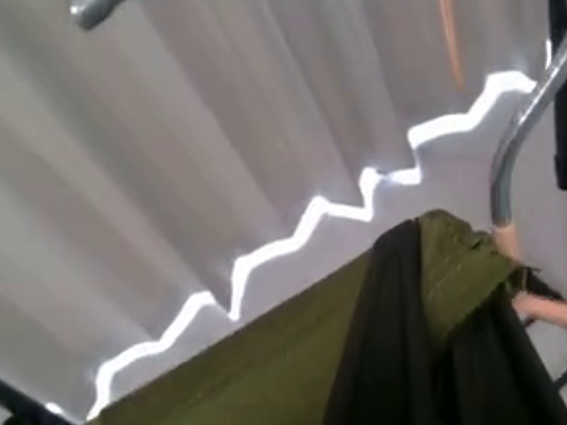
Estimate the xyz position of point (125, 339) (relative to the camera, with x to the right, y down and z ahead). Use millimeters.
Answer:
(-361, 298, 1536)

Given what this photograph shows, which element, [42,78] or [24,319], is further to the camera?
[24,319]

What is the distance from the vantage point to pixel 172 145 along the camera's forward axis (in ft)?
4.323

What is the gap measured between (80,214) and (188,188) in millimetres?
221

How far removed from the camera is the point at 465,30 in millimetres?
1495

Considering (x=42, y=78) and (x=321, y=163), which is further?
(x=321, y=163)

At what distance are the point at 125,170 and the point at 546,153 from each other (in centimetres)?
98.0

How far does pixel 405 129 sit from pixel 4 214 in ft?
2.955

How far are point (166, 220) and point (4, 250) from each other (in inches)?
12.21

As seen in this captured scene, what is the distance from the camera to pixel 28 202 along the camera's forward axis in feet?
4.077

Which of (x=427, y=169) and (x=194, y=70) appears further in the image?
(x=427, y=169)

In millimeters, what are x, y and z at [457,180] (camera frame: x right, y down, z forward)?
(439, -79, 1568)

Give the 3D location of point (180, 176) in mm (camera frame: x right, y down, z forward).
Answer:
(-203, -71, 1369)

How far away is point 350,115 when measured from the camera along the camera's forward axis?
4.867 feet

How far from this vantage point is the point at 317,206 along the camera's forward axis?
5.241ft

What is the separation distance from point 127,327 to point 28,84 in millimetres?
616

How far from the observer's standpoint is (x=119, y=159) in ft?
4.201

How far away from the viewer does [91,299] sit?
1.430 metres

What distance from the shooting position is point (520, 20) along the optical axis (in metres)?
1.577

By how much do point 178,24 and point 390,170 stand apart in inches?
26.84

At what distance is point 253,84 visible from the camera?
132.3 centimetres
